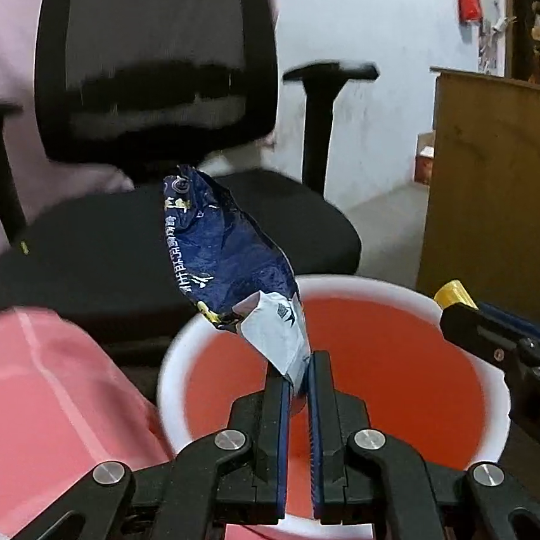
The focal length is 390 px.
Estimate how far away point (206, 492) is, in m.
0.061
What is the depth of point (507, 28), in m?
2.806
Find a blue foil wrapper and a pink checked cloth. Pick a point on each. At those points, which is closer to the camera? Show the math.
Blue foil wrapper: at (239, 280), depth ≈ 11.4 cm
Pink checked cloth: at (4, 415), depth ≈ 17.6 cm
Comparison: 11.4 < 17.6
Closer to the camera: blue foil wrapper
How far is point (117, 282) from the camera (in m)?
0.391
